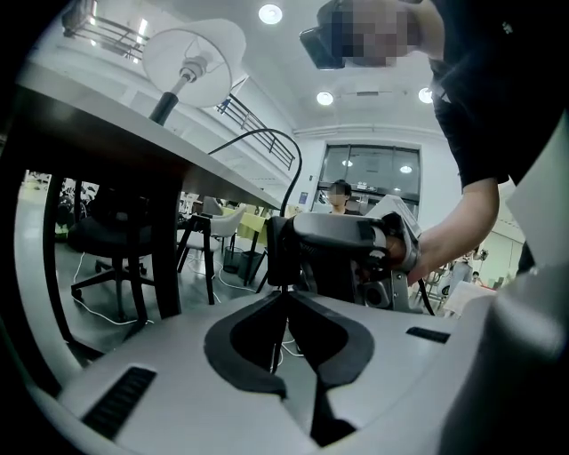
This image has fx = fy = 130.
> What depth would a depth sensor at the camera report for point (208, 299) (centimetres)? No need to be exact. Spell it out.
Eighty-eight centimetres.
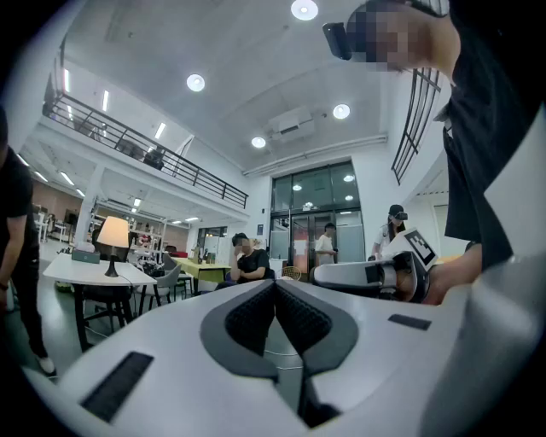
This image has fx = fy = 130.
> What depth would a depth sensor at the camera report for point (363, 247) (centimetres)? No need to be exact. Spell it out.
Three hundred forty-seven centimetres.
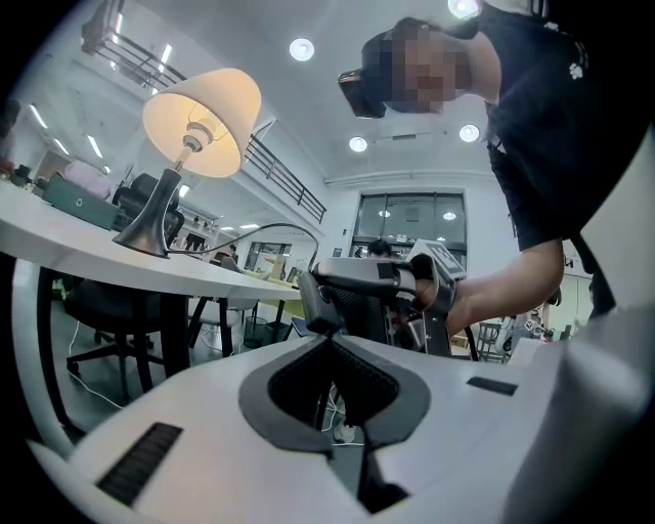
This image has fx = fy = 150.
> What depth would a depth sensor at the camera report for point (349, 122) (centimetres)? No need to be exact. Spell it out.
Three hundred fifty-seven centimetres.
